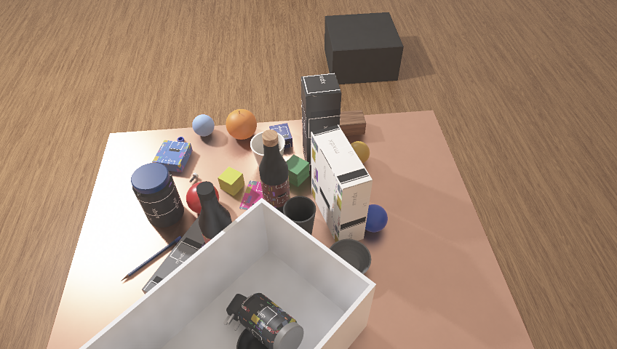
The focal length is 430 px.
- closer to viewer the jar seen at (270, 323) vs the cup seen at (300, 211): the jar
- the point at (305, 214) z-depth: 92 centimetres
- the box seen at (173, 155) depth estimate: 107 centimetres
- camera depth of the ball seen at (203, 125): 111 centimetres
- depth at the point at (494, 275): 88 centimetres
